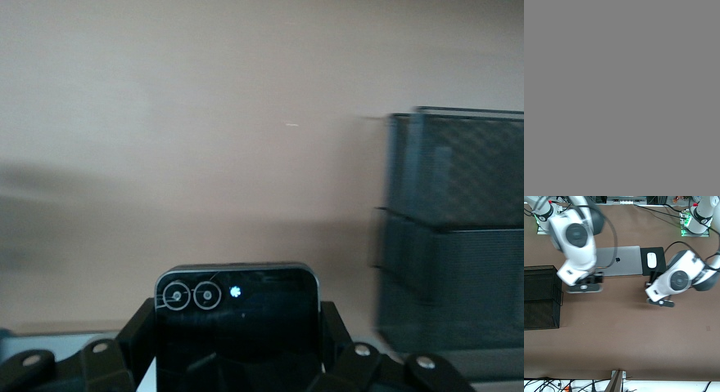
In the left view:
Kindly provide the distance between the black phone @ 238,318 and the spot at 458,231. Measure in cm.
28.6

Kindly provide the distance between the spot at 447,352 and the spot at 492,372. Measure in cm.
4.9

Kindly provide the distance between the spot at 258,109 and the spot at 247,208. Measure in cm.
13.6

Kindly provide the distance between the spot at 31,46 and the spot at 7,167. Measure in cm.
15.6

